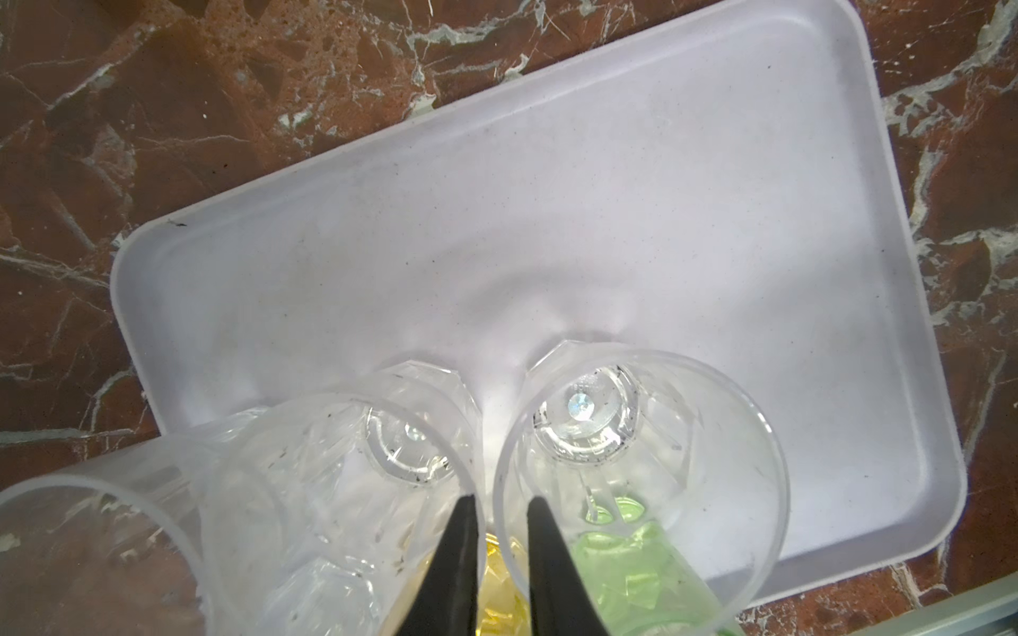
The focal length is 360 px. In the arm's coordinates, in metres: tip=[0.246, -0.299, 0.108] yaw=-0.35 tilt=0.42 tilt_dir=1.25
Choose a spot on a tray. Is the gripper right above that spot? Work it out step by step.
Tray: at (659, 197)
Spot straight below the gripper: (506, 409)
Offset right in the image ≈ 0.078 m
Offset up in the image ≈ 0.103 m
Image right, in the arm's axes = (cos(yaw), sin(yaw)) = (cos(-0.35), sin(-0.35)) = (0.939, -0.343)
Image up, in the arm's axes = (-sin(yaw), cos(yaw)) = (0.343, 0.939)
Move = offset right * image right + offset up * image up = 0.078 * (0.939, -0.343) + 0.103 * (0.343, 0.939) = (0.109, 0.070) m
New position = tip + move = (0.246, -0.299) + (0.109, 0.070) = (0.355, -0.229) m
Distance to move = sqrt(0.109^2 + 0.070^2) = 0.130 m
Lined up (within 0.02 m)? 0.130 >= 0.02, so no
